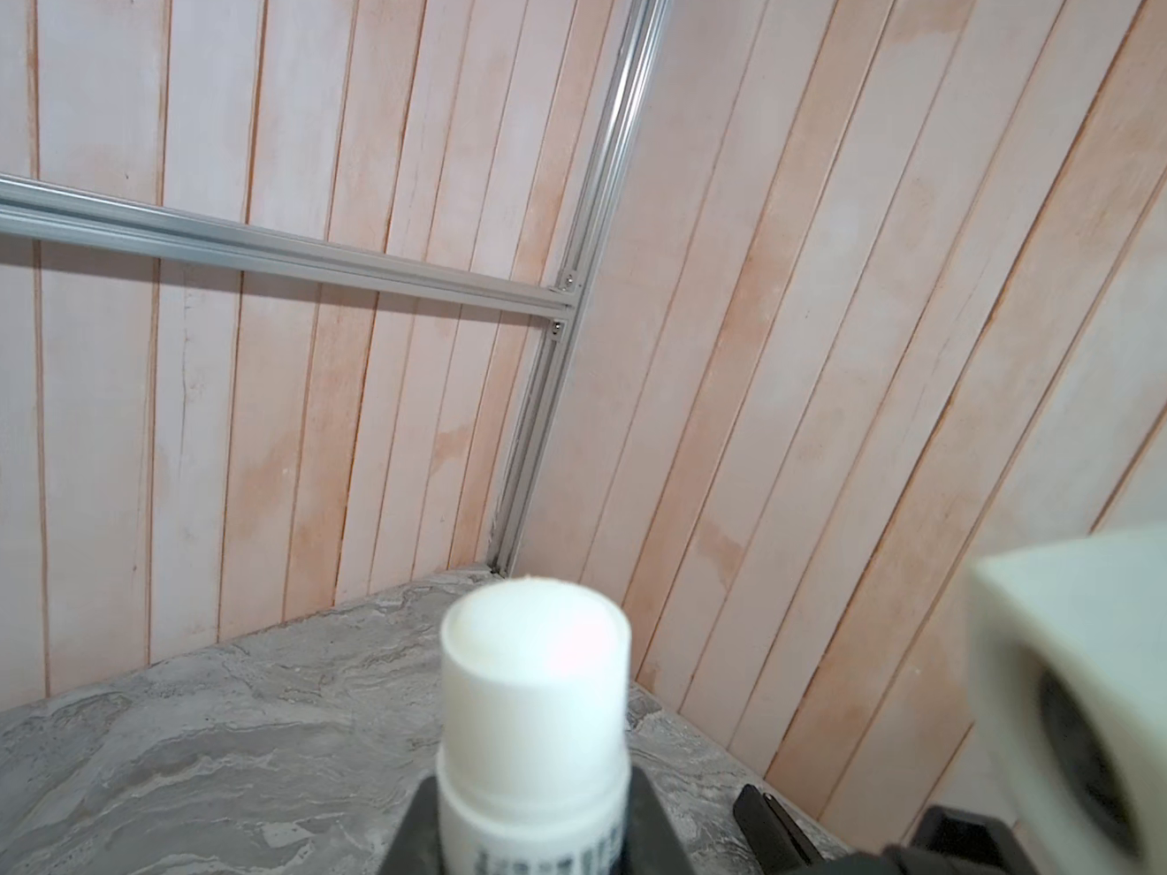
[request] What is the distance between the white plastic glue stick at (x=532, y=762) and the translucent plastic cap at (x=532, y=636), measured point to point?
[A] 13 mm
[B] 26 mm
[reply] A
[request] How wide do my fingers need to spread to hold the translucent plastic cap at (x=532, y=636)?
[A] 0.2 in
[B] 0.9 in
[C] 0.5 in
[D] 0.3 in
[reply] B
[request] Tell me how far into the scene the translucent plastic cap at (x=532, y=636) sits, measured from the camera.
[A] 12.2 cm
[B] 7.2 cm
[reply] B
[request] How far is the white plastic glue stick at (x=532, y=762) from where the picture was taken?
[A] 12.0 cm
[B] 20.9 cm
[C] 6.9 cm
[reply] C
